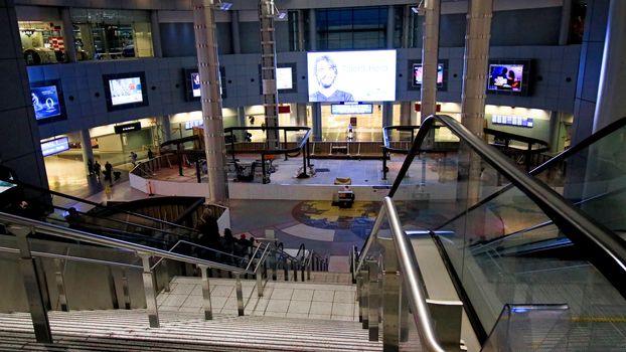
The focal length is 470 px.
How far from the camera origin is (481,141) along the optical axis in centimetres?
213

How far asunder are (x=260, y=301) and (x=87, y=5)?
21.1m

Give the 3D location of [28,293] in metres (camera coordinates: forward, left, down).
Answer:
(2.96, 1.78, 0.73)

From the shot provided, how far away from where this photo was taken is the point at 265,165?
67.6ft

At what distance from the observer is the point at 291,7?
2728cm

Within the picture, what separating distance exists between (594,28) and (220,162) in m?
11.6

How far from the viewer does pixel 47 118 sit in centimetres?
2097

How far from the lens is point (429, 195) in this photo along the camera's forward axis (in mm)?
4422

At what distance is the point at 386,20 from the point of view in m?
28.3

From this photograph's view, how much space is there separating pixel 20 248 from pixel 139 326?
110 cm

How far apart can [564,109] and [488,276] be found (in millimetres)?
22536

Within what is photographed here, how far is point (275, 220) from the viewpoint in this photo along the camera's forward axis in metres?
16.4

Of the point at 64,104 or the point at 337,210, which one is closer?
the point at 337,210

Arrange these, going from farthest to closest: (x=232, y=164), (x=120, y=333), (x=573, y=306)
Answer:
(x=232, y=164) → (x=120, y=333) → (x=573, y=306)

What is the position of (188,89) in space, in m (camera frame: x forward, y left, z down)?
(27.05, 7.11, -4.98)

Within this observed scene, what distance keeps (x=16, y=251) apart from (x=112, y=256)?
2.14m

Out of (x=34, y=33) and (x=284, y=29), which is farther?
(x=284, y=29)

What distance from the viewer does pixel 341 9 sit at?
28.5 meters

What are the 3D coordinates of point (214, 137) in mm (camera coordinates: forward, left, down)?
(16203, 3360, -1327)

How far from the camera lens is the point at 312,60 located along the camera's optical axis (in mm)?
28234

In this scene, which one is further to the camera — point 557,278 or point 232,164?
point 232,164

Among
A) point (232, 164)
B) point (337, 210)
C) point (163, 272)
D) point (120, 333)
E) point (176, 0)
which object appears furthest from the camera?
point (176, 0)

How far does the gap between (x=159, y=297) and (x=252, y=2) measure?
24.8 metres
